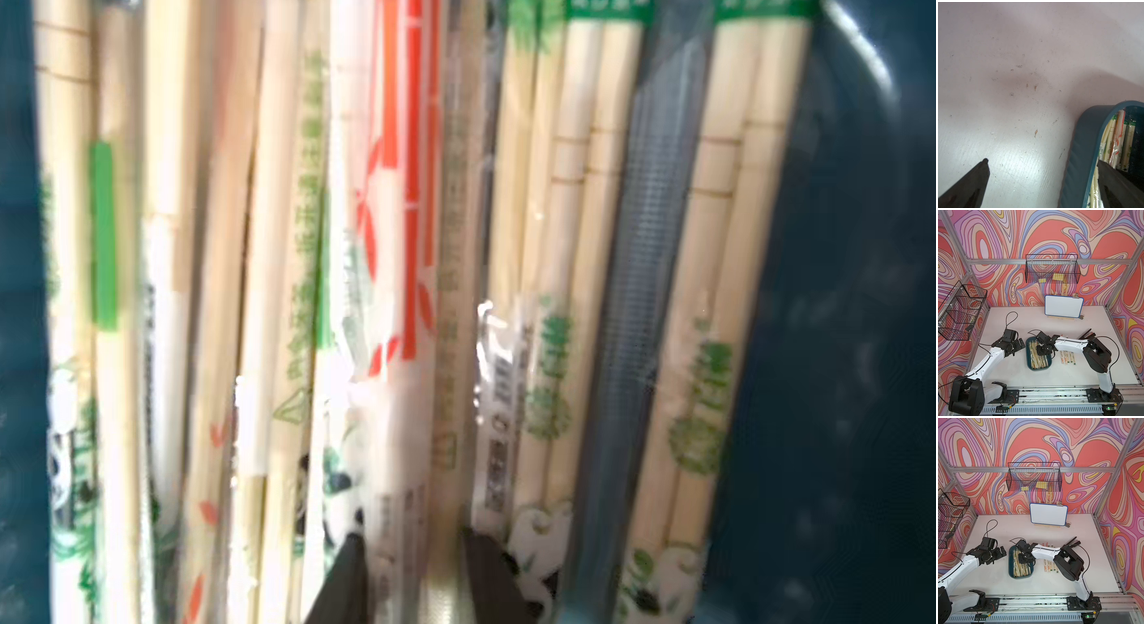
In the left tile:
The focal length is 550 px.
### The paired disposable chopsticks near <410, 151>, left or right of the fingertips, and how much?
Roughly 0.3 centimeters to the left for the paired disposable chopsticks near <410, 151>.

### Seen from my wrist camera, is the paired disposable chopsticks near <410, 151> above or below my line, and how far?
6.7 centimeters up in the tool frame.

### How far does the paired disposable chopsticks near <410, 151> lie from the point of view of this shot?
Somewhere near 7.2 centimeters.

